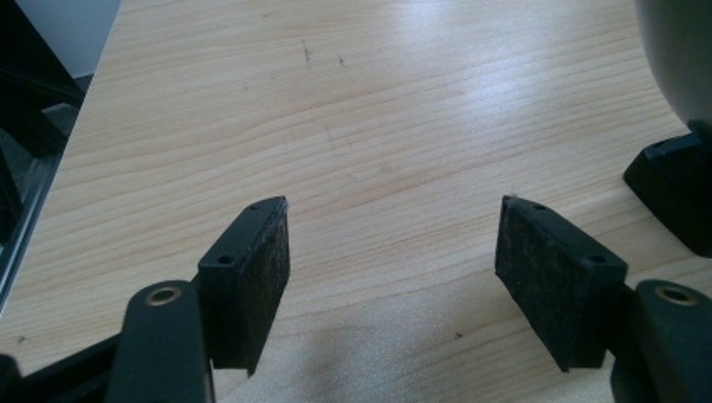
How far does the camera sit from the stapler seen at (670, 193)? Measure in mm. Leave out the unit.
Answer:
134
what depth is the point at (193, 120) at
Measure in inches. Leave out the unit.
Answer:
8.4
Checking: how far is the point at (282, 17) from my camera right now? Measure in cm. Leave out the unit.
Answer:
28.7
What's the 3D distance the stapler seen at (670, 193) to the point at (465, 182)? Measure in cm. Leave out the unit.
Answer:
7.4
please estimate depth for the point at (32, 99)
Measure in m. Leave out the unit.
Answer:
1.081
